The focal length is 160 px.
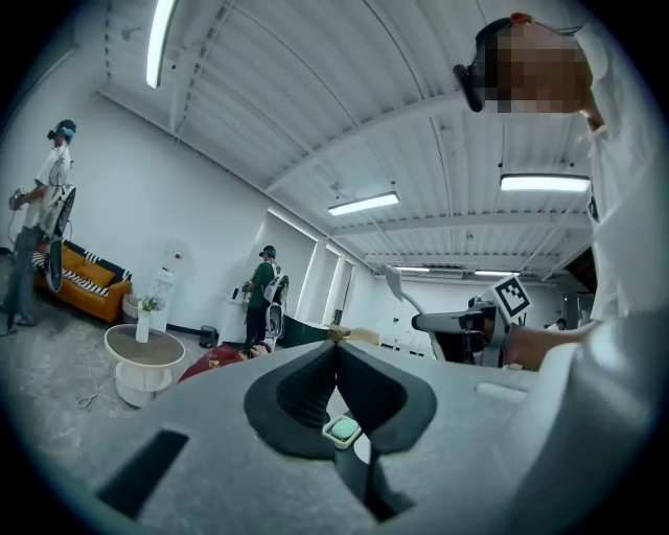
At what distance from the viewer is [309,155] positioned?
6.154 feet

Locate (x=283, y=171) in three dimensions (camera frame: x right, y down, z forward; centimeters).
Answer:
(-85.3, -152.9, 234.3)

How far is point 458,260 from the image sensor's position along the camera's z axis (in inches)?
133.67

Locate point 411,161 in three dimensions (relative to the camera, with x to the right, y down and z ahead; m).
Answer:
(0.948, -1.269, 1.643)

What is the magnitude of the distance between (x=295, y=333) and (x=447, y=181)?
3.61 meters

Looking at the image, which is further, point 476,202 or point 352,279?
point 352,279

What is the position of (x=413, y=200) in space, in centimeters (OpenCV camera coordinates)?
(125.8, -101.8, 227.6)

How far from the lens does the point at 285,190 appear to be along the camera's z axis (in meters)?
2.88

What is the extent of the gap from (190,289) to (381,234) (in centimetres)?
391.2

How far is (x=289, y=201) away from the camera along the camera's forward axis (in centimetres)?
305.7

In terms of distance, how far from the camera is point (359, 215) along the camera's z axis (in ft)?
10.41

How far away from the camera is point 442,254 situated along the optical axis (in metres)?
3.67

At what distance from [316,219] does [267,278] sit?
2020 millimetres

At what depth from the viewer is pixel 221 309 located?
89.83 inches

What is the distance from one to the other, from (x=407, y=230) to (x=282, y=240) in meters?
2.58

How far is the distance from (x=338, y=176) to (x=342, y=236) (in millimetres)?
1731

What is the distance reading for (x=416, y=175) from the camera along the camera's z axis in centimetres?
181.5

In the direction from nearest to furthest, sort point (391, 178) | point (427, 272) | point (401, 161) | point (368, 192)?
point (401, 161) → point (391, 178) → point (368, 192) → point (427, 272)

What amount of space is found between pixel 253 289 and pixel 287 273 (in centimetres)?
140.8

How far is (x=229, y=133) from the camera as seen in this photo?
1.65m

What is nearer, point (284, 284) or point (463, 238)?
point (284, 284)

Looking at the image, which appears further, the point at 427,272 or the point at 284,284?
the point at 427,272

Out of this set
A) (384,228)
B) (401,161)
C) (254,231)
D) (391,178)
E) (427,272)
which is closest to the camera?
(401,161)
